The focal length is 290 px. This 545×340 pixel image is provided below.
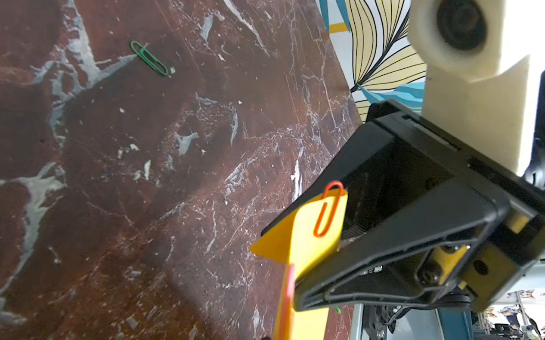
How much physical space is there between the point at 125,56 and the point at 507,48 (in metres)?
0.196

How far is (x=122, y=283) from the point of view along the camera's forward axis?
154 millimetres

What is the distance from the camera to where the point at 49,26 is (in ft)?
0.510

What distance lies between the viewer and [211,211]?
218mm

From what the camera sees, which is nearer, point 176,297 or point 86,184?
point 86,184

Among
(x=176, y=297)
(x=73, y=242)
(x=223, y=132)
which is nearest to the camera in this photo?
(x=73, y=242)

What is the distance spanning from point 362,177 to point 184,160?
0.412ft

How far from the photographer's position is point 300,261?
10.8 centimetres

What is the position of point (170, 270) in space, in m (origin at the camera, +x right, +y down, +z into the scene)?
(-0.064, 0.059, 0.179)

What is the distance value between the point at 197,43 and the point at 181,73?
40 mm

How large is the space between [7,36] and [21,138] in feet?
0.153

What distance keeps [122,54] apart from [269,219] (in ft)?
0.562

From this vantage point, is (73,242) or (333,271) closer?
(333,271)

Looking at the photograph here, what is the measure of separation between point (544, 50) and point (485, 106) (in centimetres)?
2.9

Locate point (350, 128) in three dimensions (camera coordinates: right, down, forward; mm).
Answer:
(148, -73, 553)

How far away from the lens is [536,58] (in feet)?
0.292

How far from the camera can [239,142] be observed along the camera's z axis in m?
0.266

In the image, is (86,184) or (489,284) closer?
(489,284)

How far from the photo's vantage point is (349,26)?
0.588m

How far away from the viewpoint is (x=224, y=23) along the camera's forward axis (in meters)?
0.290

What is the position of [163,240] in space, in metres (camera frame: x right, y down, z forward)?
(-0.068, 0.042, 0.180)

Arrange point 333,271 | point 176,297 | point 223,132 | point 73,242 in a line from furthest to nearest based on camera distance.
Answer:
point 223,132 → point 176,297 → point 73,242 → point 333,271

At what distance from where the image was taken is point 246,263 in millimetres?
237
